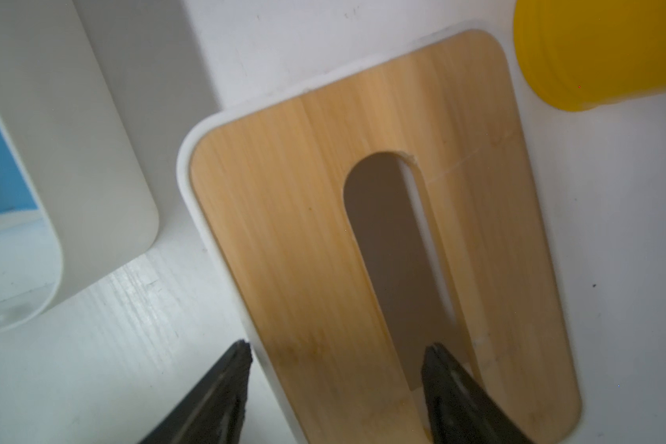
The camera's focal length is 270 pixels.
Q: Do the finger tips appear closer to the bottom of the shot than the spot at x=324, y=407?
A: No.
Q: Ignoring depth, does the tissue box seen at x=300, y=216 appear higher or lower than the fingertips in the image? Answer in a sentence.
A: The tissue box seen at x=300, y=216 is higher in the image.
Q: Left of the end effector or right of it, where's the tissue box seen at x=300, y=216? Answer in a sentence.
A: Measured against the claw, the tissue box seen at x=300, y=216 lies left.
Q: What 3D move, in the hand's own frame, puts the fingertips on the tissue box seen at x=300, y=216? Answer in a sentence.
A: The hand-frame displacement from the fingertips to the tissue box seen at x=300, y=216 is 1.1 cm to the left, 4.6 cm up and 1.4 cm forward.
